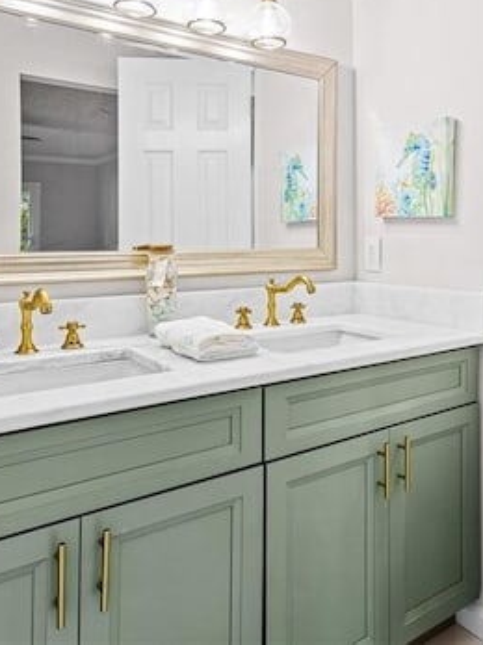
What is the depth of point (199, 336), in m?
1.505
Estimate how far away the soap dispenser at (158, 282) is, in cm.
180.4
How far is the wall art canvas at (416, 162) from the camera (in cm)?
206.2
